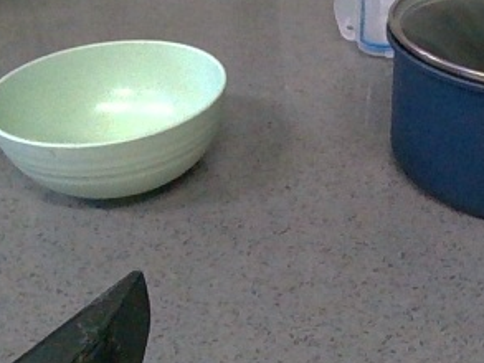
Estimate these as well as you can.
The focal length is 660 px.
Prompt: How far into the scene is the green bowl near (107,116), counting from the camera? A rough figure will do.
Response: I'd estimate 45 cm.

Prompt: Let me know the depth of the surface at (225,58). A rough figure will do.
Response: Roughly 56 cm from the viewpoint.

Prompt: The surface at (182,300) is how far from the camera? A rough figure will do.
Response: Somewhere near 32 cm.

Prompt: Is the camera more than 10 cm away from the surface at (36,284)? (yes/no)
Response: yes

